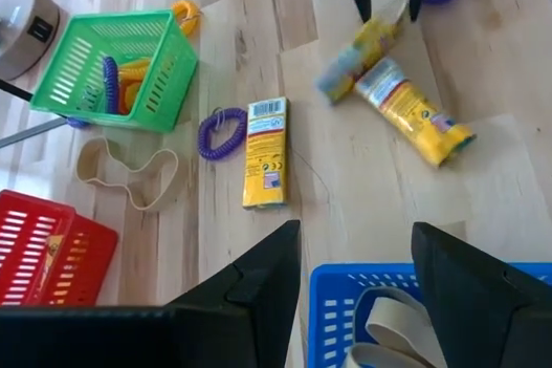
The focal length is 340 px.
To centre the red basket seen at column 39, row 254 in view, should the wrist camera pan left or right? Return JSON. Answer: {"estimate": "left"}
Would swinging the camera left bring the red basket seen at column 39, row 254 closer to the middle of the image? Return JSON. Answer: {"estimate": "yes"}
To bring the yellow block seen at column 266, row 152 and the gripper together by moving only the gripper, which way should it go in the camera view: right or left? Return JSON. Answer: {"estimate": "left"}
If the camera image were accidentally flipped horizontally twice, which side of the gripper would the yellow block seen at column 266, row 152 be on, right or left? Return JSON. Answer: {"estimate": "left"}
